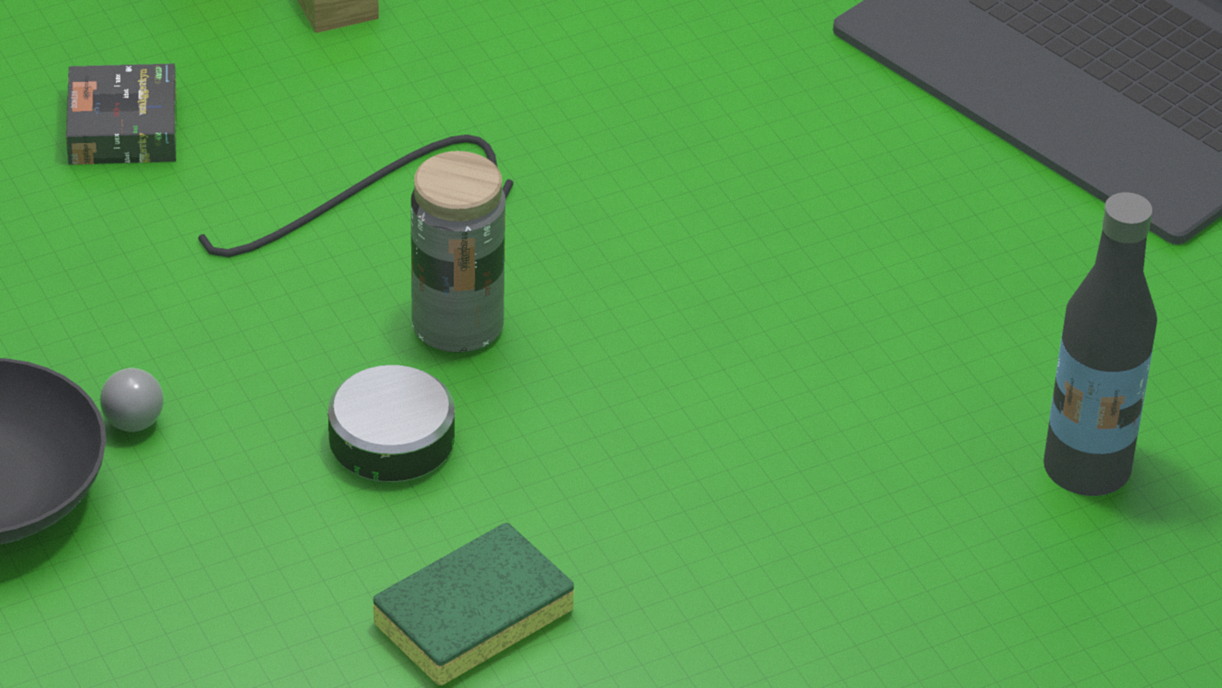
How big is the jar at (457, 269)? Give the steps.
Actual size ≈ 14.4 cm
Edge pixels: (457, 151), (457, 352)
Size in pixels = 352 − 151 = 201 px
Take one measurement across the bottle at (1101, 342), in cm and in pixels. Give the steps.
Actual size ≈ 5.9 cm
Edge pixels: (1061, 337), (1152, 350)
Size in pixels = √((1152 − 1061)² + (350 − 337)²) = 92 px
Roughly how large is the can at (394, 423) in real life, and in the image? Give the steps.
Actual size ≈ 8.4 cm
Edge pixels: (328, 423), (454, 423)
Size in pixels = 454 − 328 = 126 px
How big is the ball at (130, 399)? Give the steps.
Actual size ≈ 4.2 cm
Edge pixels: (99, 399), (163, 399)
Size in pixels = 163 − 99 = 64 px
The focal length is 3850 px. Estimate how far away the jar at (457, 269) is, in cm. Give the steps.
Depth = focal length × actual size ÷ size in pixels = 3850 × 14.4 ÷ 201 = 275.8 cm
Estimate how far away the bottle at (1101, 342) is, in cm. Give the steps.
Depth = focal length × actual size ÷ size in pixels = 3850 × 5.9 ÷ 92 = 246.9 cm
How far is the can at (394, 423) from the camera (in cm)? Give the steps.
Depth = focal length × actual size ÷ size in pixels = 3850 × 8.4 ÷ 126 = 256.7 cm
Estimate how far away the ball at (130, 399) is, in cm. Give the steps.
Depth = focal length × actual size ÷ size in pixels = 3850 × 4.2 ÷ 64 = 252.7 cm
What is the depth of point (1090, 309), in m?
2.496
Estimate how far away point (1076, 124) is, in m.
2.859
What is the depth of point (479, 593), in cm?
247.7
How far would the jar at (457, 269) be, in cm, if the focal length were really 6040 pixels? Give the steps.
Depth = focal length × actual size ÷ size in pixels = 6040 × 14.4 ÷ 201 = 432.7 cm
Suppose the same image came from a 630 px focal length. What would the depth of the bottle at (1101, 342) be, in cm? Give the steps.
Depth = focal length × actual size ÷ size in pixels = 630 × 5.9 ÷ 92 = 40.4 cm
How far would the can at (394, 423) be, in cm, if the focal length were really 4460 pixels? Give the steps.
Depth = focal length × actual size ÷ size in pixels = 4460 × 8.4 ÷ 126 = 297.3 cm
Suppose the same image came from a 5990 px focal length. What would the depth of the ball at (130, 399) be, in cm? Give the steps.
Depth = focal length × actual size ÷ size in pixels = 5990 × 4.2 ÷ 64 = 393.1 cm
